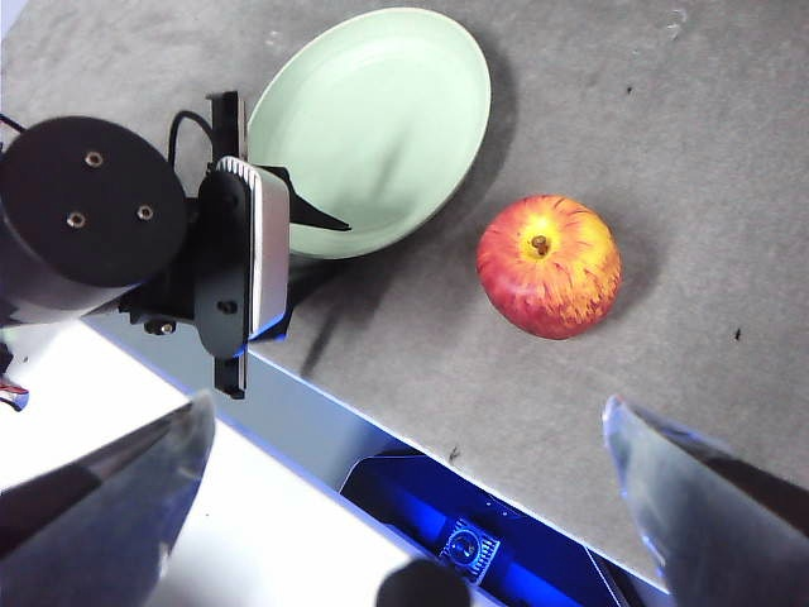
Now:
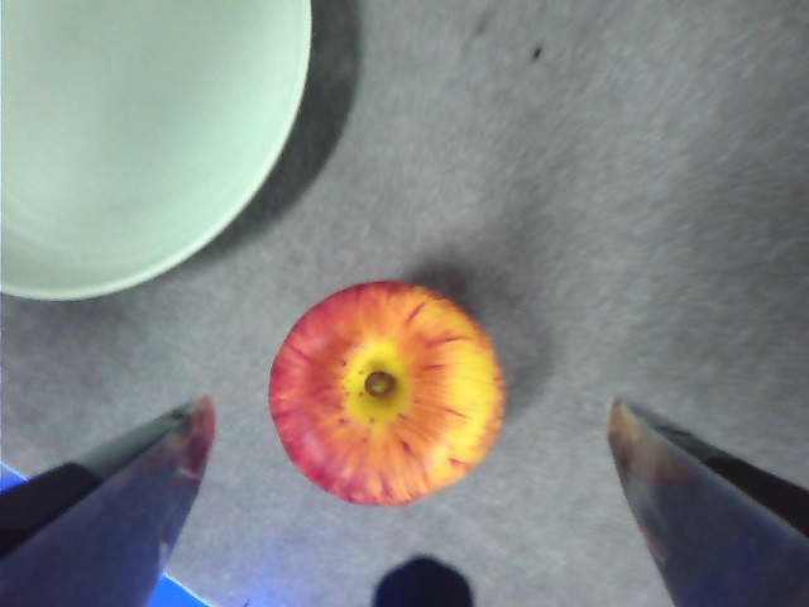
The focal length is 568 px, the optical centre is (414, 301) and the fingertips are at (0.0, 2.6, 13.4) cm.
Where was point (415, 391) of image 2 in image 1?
[561, 239]
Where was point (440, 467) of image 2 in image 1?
[579, 275]
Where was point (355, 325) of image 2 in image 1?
[524, 213]
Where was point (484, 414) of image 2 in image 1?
[604, 247]
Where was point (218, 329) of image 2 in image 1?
[432, 278]
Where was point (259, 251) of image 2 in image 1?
[457, 229]
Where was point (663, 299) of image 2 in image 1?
[732, 215]
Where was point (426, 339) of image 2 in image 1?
[566, 212]
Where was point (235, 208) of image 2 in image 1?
[448, 193]
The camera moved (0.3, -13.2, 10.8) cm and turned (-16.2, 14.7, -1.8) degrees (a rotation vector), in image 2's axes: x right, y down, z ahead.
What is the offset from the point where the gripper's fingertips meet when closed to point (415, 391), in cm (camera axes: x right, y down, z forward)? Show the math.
In image 1: (561, 239)
Lens distortion: small
Without the rotation = (561, 239) rotated by (16.2, -14.7, 1.8) degrees = (421, 74)
Disparity in y = 74 - 391 = -317 px
Pixels from centre = 74 - 301 = -227 px
Depth = (focal length * move down - pixels from centre * move ahead) / disparity = (568 * (-13.2) - (-227) * 10.8) / (-317) = (-7497.6 - (-2451.6)) / (-317) = -5046 / (-317) = 15.9 cm
Right of the camera = (x - centre x) * depth / focal length = (415 - 414) * 15.9 / 568 = 0.0 cm
Down from the camera = (y - centre y) * depth / focal length = (391 - 301) * 15.9 / 568 = 2.5 cm
Offset = (right, down, depth) - fingertips = (0.0, 2.5, 15.9) - (0.0, 2.6, 13.4) = (0.0, -0.1, 2.5) cm
Is that point where the fingertips would close? no
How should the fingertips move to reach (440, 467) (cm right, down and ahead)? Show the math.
In image 1: (579, 275)
Lens distortion: small
Without the rotation = (579, 275) rotated by (16.2, -14.7, 1.8) degrees = (436, 114)
Disparity in y = 114 - 467 = -353 px
Pixels from centre = 114 - 301 = -187 px
Depth = (focal length * move down - pixels from centre * move ahead) / disparity = (568 * (-13.2) - (-187) * 10.8) / (-353) = (-7497.6 - (-2019.6)) / (-353) = -5478 / (-353) = 15.5 cm
Right of the camera = (x - centre x) * depth / focal length = (440 - 414) * 15.5 / 568 = 0.7 cm
Down from the camera = (y - centre y) * depth / focal length = (467 - 301) * 15.5 / 568 = 4.5 cm
Offset = (right, down, depth) - fingertips = (0.7, 4.5, 15.5) - (0.0, 2.6, 13.4) = (0.7, 1.9, 2.1) cm
Is that point where the fingertips would close? no
